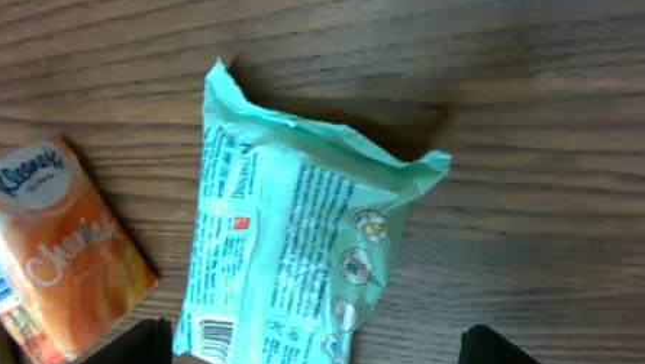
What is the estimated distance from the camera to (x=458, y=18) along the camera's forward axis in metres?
0.14

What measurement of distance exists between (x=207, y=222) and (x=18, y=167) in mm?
74

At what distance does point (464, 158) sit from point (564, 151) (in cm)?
3.0

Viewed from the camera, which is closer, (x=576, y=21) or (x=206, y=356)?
(x=576, y=21)

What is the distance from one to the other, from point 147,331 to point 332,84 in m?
0.10

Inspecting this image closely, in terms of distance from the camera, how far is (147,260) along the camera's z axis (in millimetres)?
205

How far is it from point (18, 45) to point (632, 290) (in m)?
0.25

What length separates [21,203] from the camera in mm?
161

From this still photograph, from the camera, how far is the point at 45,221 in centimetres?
16.6

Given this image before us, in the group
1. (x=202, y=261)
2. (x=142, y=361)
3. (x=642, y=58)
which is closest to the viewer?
(x=142, y=361)

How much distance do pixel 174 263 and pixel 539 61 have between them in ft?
0.52

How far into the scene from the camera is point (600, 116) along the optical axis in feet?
0.47

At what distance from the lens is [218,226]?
0.16 m

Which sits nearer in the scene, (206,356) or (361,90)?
(361,90)

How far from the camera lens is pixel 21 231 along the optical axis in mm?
158

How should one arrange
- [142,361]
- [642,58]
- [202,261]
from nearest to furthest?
[142,361] < [642,58] < [202,261]

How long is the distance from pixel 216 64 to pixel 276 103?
2.5 centimetres

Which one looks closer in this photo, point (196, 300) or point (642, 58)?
point (642, 58)

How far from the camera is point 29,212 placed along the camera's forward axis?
0.532 ft

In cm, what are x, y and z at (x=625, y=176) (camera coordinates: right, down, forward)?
(9.4, -0.2, 14.7)

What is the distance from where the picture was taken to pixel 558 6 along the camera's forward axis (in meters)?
0.14

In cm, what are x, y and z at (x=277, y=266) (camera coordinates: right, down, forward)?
(-1.5, 2.8, 16.0)

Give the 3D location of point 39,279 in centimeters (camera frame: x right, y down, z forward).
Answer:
(-9.7, 3.3, 15.9)
